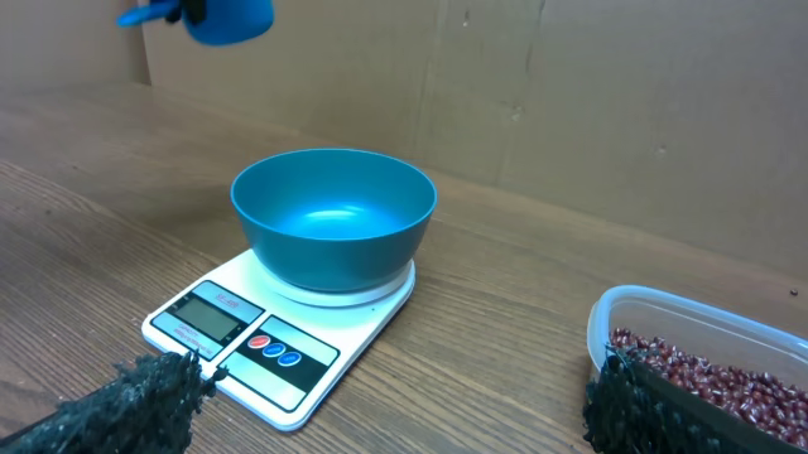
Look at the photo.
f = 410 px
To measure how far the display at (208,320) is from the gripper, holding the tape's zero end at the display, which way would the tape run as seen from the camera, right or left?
right
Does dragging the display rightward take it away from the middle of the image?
no
